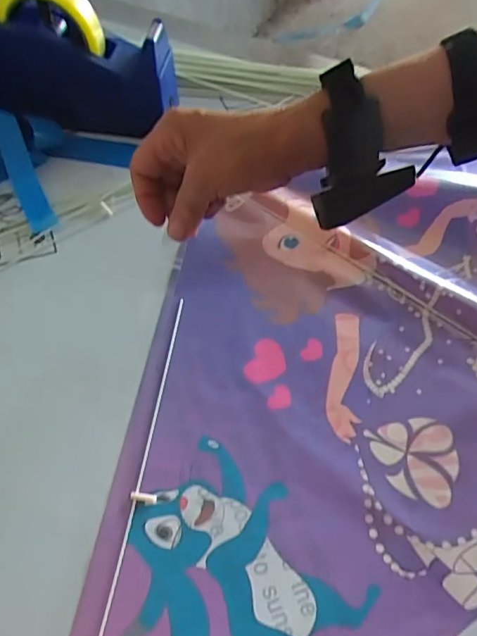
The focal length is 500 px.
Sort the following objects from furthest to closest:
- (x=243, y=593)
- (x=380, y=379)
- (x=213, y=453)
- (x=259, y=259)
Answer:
(x=259, y=259)
(x=380, y=379)
(x=213, y=453)
(x=243, y=593)

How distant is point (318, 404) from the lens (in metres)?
0.38

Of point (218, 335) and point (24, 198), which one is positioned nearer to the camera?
point (218, 335)

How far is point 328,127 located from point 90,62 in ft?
0.99

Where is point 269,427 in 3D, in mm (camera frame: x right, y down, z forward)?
(23, 82, 369)

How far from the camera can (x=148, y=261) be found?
452mm

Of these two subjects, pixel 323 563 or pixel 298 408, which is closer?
pixel 323 563

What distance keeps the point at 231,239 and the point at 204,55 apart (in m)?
0.30

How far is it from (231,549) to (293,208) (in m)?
0.32

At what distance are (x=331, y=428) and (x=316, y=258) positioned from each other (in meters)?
0.17

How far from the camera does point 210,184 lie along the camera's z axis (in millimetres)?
342

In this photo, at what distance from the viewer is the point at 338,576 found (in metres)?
0.31

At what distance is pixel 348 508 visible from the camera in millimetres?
336

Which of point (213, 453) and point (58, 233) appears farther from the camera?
point (58, 233)

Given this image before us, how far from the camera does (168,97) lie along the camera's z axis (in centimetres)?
53.4

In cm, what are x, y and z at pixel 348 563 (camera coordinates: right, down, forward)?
(7.3, 16.1, 31.7)

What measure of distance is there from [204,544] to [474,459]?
20.6 cm

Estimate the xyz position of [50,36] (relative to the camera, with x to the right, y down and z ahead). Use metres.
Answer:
(-0.178, -0.264, 0.496)

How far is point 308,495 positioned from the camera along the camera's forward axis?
0.34 meters

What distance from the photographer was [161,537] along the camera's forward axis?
322 millimetres

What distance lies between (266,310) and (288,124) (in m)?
0.16

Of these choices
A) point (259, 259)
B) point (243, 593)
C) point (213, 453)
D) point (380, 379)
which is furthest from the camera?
point (259, 259)

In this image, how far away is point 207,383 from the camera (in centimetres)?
39.1
